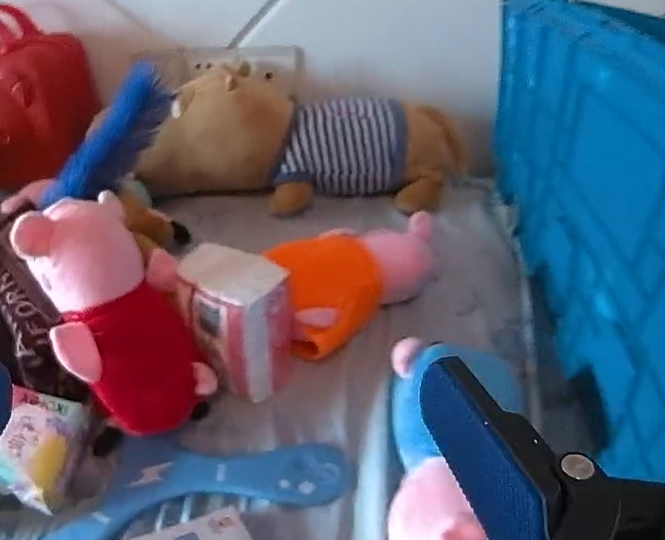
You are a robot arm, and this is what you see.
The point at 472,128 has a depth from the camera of seventy-two centimetres.
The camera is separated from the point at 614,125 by twenty-seven centimetres.
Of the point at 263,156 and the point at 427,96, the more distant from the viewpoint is the point at 427,96.
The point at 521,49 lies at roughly forty-two centimetres from the camera.
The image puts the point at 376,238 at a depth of forty-seven centimetres.
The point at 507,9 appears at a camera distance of forty-four centimetres.
